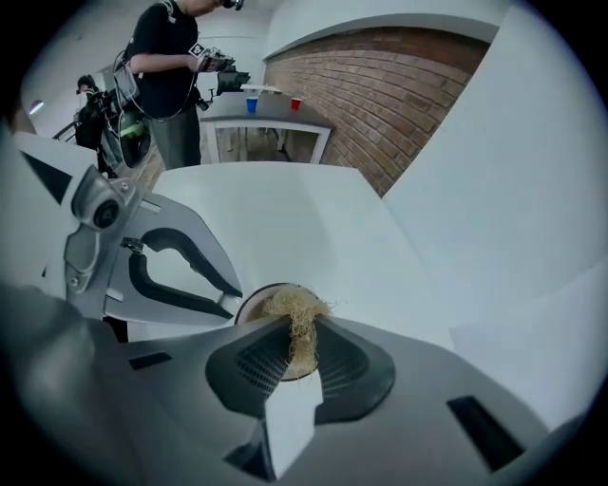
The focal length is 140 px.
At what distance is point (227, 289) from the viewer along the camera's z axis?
4.60 inches

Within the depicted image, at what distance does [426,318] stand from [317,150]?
3.509ft

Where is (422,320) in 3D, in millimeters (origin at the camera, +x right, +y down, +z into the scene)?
(251, 168, 232)

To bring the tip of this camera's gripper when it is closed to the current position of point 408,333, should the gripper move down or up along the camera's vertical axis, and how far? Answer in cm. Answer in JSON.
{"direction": "down", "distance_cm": 12.5}

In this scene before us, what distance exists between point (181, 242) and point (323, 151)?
108.6 centimetres

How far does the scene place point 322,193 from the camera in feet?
1.13

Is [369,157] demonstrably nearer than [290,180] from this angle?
No

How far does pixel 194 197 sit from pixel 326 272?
309 mm

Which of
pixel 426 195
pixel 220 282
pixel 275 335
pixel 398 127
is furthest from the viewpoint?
pixel 398 127

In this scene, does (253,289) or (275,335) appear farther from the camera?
(253,289)

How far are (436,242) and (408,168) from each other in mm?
203

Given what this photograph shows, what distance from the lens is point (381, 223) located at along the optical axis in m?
0.34

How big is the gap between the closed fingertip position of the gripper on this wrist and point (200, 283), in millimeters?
175

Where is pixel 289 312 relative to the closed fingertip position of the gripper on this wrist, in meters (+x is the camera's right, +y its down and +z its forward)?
(-0.005, 0.001, -0.004)

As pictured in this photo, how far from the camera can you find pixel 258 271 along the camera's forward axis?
21.6 cm

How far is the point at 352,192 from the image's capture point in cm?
38.1

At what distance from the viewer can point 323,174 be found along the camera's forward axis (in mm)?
392

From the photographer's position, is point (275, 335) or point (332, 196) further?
point (332, 196)

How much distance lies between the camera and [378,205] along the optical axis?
15.03 inches

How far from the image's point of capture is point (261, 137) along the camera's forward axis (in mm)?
1875

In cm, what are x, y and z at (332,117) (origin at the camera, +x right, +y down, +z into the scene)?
(18.6, -82.9, 76.6)

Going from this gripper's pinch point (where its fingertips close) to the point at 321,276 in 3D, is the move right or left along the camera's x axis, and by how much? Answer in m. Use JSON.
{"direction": "right", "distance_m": 0.035}

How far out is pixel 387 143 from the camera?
0.51 metres

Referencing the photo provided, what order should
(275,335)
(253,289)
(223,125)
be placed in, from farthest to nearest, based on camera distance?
(223,125)
(253,289)
(275,335)

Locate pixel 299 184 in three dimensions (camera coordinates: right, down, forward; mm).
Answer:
(-13, -142, 342)

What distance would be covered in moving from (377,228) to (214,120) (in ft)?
2.93

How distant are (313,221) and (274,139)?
2302 mm
